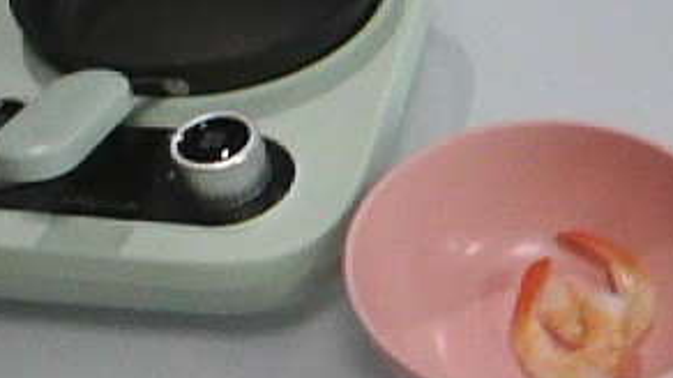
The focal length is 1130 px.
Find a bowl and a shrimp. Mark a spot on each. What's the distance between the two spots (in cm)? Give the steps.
Bowl: pixel (445, 236), depth ≈ 41.2 cm
Shrimp: pixel (575, 330), depth ≈ 39.4 cm
Difference across the image ≈ 5.5 cm
Depth difference = 41.2 − 39.4 = 1.8 cm
Straight-line distance = √(difference across the image² + depth difference²) = √(5.5² + 1.8²) = 5.8 cm
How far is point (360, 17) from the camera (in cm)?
46.1
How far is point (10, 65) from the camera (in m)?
0.47
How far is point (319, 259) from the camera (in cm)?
39.0
